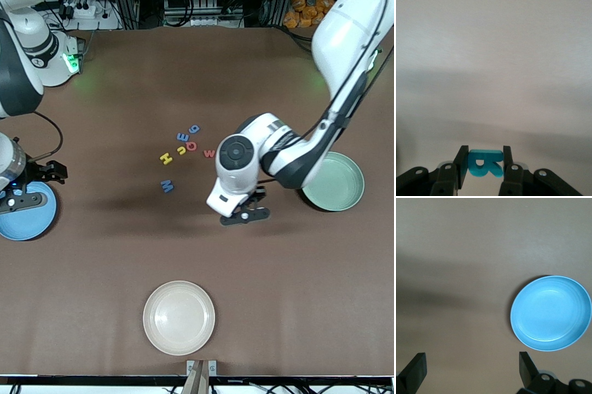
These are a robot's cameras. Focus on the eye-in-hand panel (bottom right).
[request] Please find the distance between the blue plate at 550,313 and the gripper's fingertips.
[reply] ~30.1 centimetres
